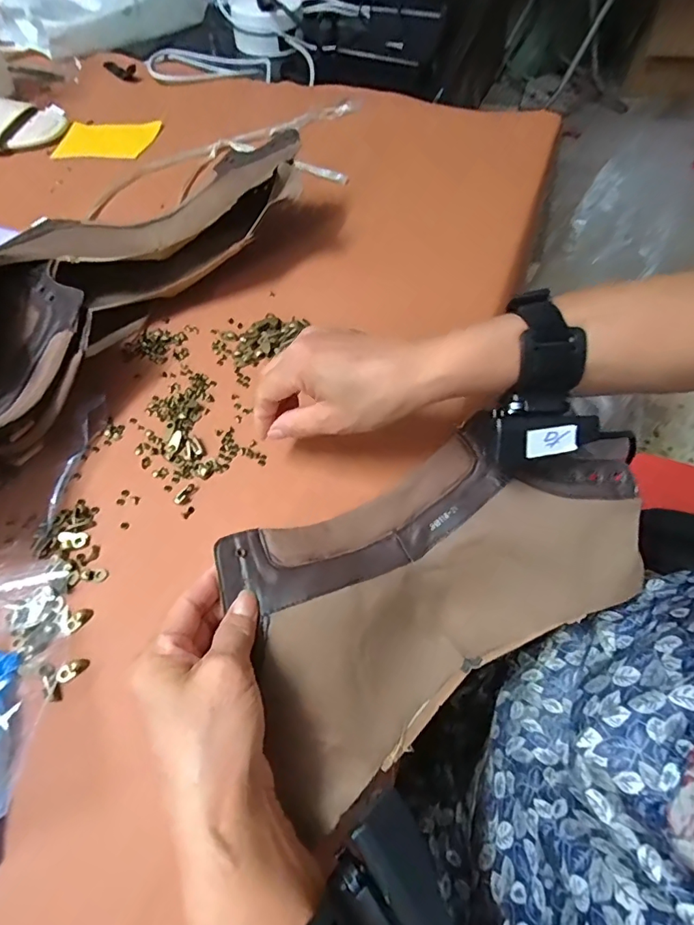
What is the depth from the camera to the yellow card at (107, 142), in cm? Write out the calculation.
Edges: (59, 141), (155, 139)
Actual size across the view ≈ 12.6 cm
Size in pixels = √((155 − 59)² + (141 − 139)²) = 96 px
Focal length ≈ 470 px
Distance = focal length × actual size ÷ size in pixels = 470 × 12.6 ÷ 96 = 61.7 cm
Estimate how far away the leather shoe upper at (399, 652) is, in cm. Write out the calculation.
Edges: (259, 691), (641, 505)
Actual size across the view ≈ 27.3 cm
Size in pixels = √((641 − 259)² + (691 − 505)²) = 425 px
Distance = focal length × actual size ÷ size in pixels = 470 × 27.3 ÷ 425 = 30.2 cm
